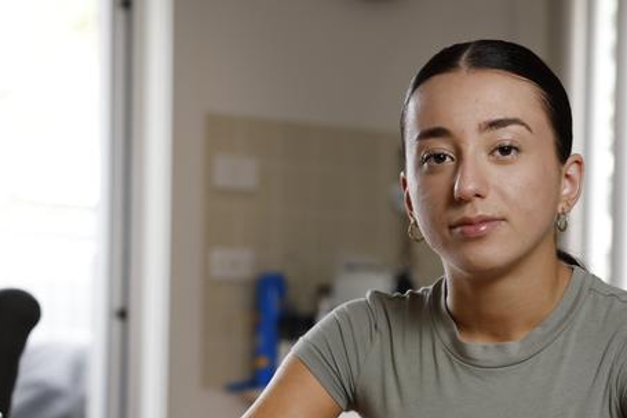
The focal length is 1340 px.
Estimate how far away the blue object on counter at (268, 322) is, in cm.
412.1
